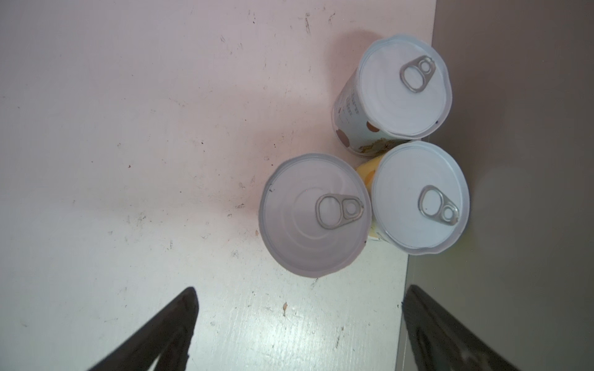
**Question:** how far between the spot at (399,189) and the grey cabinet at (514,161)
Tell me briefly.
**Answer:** Looks like 6.8 centimetres.

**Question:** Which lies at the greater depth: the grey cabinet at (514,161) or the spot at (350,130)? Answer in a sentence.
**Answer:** That's the spot at (350,130).

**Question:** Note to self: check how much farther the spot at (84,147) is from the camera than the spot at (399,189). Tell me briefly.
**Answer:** 3.0 centimetres behind.

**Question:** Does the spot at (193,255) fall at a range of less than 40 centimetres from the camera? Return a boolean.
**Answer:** True

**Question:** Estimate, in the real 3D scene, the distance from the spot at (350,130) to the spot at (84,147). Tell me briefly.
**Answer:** Estimated: 22.6 centimetres.

